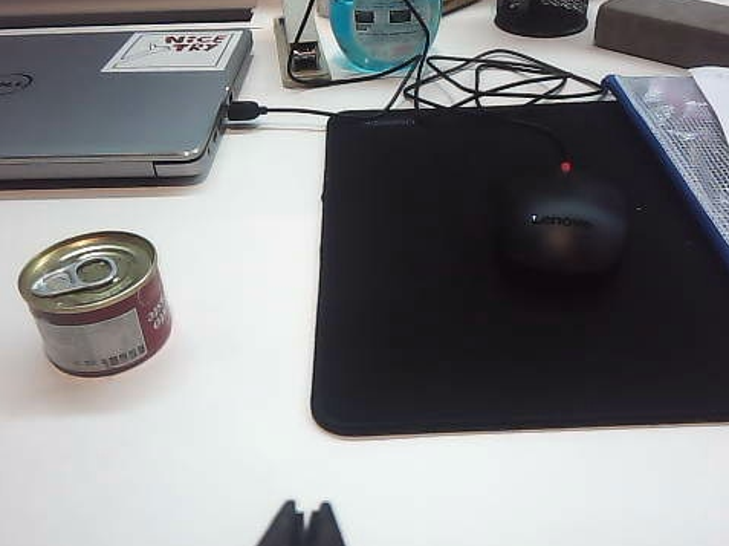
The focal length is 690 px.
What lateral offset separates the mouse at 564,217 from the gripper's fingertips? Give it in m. right by 0.093
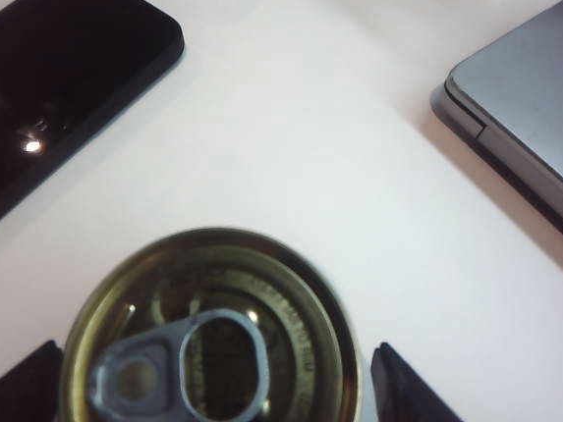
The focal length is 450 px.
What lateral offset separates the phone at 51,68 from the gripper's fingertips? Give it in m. left by 0.085
